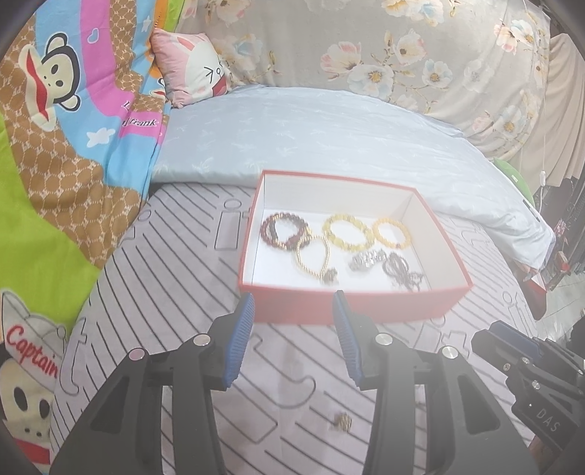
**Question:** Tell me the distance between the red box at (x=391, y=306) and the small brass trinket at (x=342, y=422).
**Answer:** approximately 11.3 centimetres

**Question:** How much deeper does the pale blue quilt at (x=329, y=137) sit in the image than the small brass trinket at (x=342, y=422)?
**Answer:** approximately 35.2 centimetres

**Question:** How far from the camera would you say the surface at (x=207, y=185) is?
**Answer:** approximately 36.3 centimetres

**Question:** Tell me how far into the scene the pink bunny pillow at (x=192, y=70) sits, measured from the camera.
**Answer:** approximately 59.8 centimetres

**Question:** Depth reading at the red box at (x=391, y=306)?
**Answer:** approximately 18.3 centimetres

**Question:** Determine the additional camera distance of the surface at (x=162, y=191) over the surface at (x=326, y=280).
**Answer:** approximately 9.6 centimetres

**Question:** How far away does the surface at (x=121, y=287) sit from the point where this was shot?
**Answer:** approximately 20.5 centimetres

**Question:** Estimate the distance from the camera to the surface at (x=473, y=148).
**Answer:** approximately 79.3 centimetres

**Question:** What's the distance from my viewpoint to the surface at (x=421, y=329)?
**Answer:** approximately 21.0 centimetres

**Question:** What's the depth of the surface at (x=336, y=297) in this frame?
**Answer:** approximately 11.2 centimetres

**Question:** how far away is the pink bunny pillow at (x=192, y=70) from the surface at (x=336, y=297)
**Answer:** approximately 88.3 centimetres

